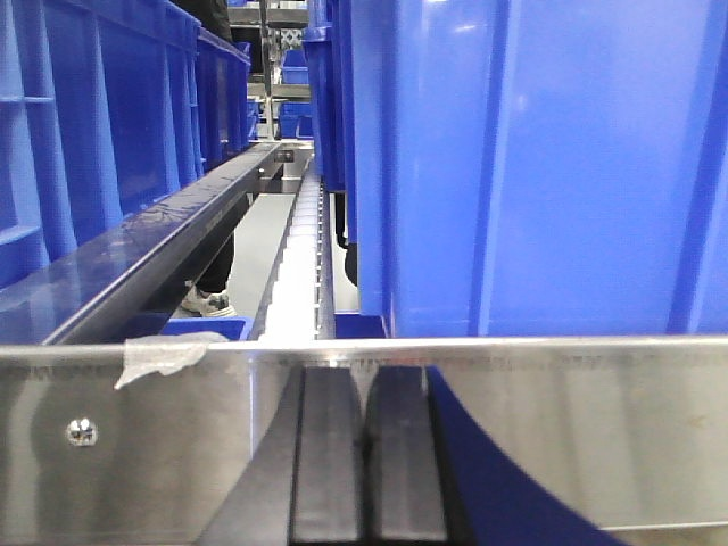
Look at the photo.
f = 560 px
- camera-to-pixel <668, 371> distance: 191 millimeters
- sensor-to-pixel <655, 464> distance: 189 millimeters
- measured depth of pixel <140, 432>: 174 millimeters
